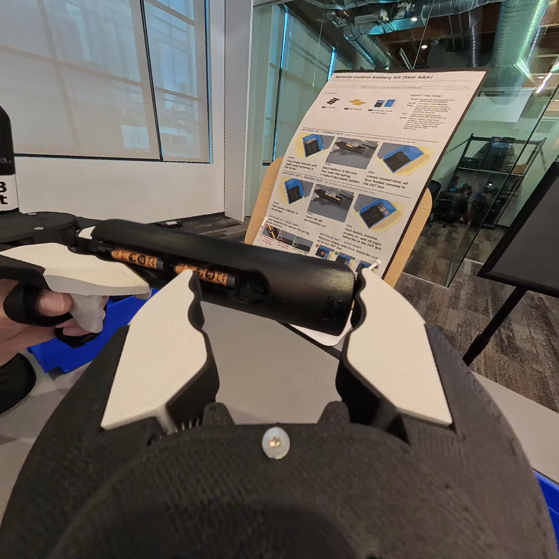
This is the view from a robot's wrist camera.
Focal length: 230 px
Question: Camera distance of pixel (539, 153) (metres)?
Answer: ~3.937 m

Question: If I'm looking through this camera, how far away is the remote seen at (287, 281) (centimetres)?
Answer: ~12.7 cm

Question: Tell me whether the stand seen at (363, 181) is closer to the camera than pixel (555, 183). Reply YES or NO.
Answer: YES

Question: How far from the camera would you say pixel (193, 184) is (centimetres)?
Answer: ~316.9 cm

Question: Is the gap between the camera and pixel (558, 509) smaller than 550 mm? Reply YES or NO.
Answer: YES

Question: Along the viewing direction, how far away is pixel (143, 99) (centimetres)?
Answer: ~245.5 cm

